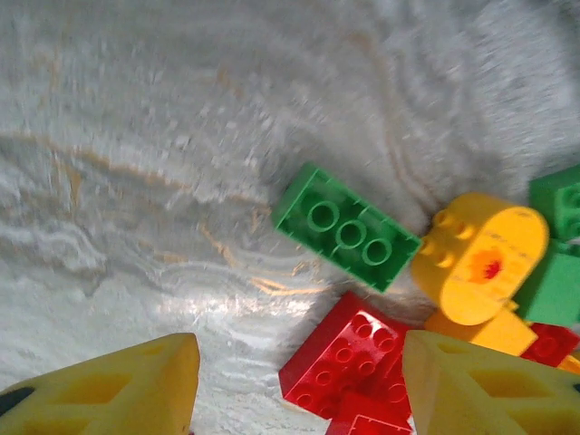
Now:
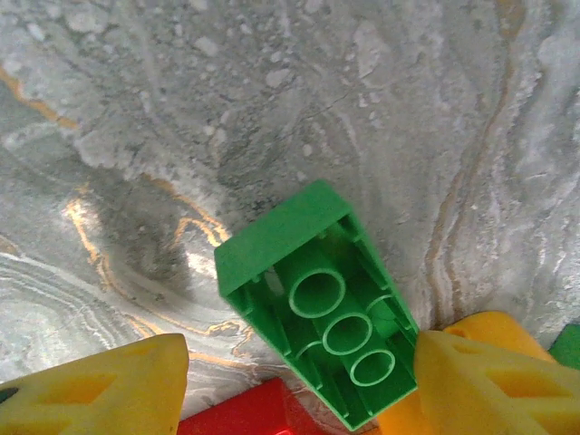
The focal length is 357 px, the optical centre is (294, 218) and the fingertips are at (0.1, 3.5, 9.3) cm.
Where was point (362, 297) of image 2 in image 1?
[351, 212]
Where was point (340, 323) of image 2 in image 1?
[344, 229]
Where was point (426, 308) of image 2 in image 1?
[417, 208]
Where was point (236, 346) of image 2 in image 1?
[314, 277]
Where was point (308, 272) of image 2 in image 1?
[312, 207]
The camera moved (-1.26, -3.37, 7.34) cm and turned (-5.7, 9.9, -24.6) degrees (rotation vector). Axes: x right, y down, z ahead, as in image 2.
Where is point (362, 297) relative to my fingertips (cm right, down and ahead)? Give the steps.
Match in image 1: (351, 212)
Lens distortion: small
With the camera's turn undone = (351, 212) rotated by (5.7, -9.9, 24.6) degrees = (296, 189)
Parallax in y = 189 - 297 = -108 px
Pixels from centre = 189 - 218 = -29 px
Depth = (focal length * move down - pixels from centre * move ahead) / parallax = (357 * (-3.37) - (-29) * 7.34) / (-108) = (-1203.09 - (-212.86)) / (-108) = -990.23 / (-108) = 9.2 cm
Right of the camera = (x - centre x) * depth / focal length = (362 - 294) * 9.2 / 357 = 1.8 cm
Down from the camera = (y - centre y) * depth / focal length = (297 - 218) * 9.2 / 357 = 2.0 cm
From the fingertips = (right, down, depth) - fingertips = (1.8, 2.0, 9.2) - (0.1, 3.5, 9.3) = (1.7, -1.5, -0.1) cm
If I closed now, would that point be between the fingertips? maybe
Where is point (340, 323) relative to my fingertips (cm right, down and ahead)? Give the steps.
Match in image 1: (344, 229)
Lens distortion: small
With the camera's turn undone = (344, 229) rotated by (5.7, -9.9, 24.6) degrees = (282, 201)
Parallax in y = 201 - 323 = -122 px
Pixels from centre = 201 - 218 = -17 px
Depth = (focal length * move down - pixels from centre * move ahead) / parallax = (357 * (-3.37) - (-17) * 7.34) / (-122) = (-1203.09 - (-124.78)) / (-122) = -1078.31 / (-122) = 8.8 cm
Right of the camera = (x - centre x) * depth / focal length = (340 - 294) * 8.8 / 357 = 1.1 cm
Down from the camera = (y - centre y) * depth / focal length = (323 - 218) * 8.8 / 357 = 2.6 cm
From the fingertips = (right, down, depth) - fingertips = (1.1, 2.6, 8.8) - (0.1, 3.5, 9.3) = (1.0, -0.9, -0.5) cm
If I closed now, would that point be between the fingertips? yes
